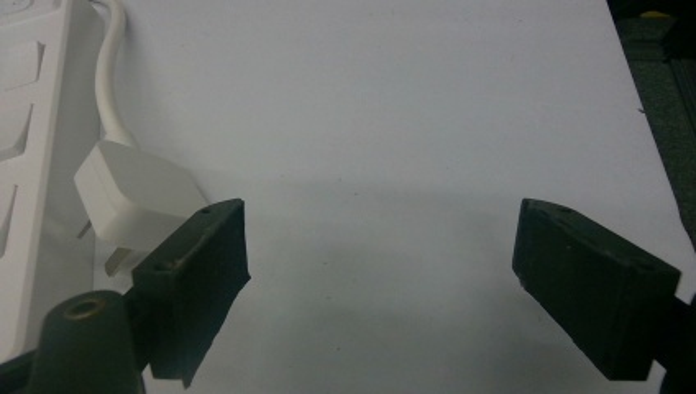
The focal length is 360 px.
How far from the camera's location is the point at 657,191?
12.5 cm

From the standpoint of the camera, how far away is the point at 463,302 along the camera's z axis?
112 mm

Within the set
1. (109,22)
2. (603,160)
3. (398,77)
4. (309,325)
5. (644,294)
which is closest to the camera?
(644,294)

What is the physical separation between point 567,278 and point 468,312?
41 mm

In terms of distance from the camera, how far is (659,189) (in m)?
0.125

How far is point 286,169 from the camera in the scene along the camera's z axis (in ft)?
0.482

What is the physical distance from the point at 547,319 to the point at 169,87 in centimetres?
19.3

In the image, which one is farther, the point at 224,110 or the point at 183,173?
the point at 224,110

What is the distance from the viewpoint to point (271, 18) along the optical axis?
8.04 inches

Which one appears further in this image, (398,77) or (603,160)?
(398,77)

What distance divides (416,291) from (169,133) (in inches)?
5.15

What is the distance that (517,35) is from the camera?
0.175 m

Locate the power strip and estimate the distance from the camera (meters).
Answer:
(25, 123), 0.141 meters

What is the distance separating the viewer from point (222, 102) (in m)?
0.173

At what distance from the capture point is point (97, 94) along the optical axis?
15.4 cm

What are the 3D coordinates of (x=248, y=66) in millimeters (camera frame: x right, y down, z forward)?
(-51, -67, 184)

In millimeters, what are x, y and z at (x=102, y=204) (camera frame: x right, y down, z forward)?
(-73, 2, 106)

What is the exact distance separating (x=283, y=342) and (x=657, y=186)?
0.140 metres
